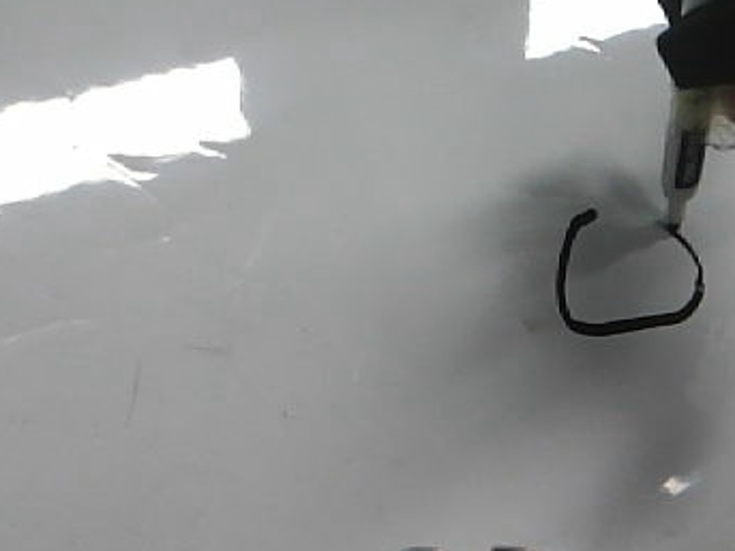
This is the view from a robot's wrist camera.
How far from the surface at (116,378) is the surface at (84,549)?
I get 4.2 centimeters.
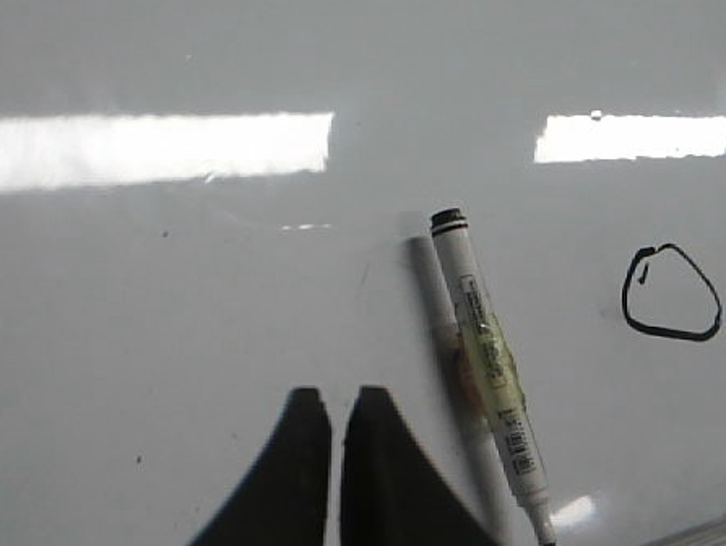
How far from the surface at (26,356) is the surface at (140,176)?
I get 6.9 centimeters.
